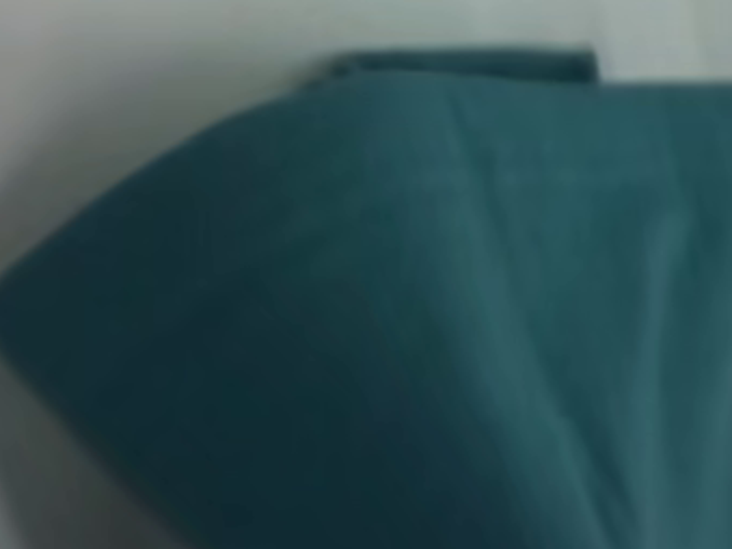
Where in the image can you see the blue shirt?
[534,416]

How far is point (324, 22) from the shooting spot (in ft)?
0.920

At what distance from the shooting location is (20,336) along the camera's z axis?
0.625 feet

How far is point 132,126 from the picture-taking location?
0.224 meters

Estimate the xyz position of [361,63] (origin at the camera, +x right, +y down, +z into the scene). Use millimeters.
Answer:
(-1, -46, 287)

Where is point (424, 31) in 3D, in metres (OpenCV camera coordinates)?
(0.014, -0.059, 0.317)

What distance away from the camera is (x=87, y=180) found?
0.212m

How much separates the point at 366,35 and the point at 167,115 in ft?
0.247

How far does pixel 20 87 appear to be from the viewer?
0.668 feet

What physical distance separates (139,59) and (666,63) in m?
0.275

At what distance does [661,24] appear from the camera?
0.465 metres

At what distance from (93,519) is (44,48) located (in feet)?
0.245

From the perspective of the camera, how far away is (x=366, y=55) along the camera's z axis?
28.8cm

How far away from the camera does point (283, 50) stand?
265 millimetres
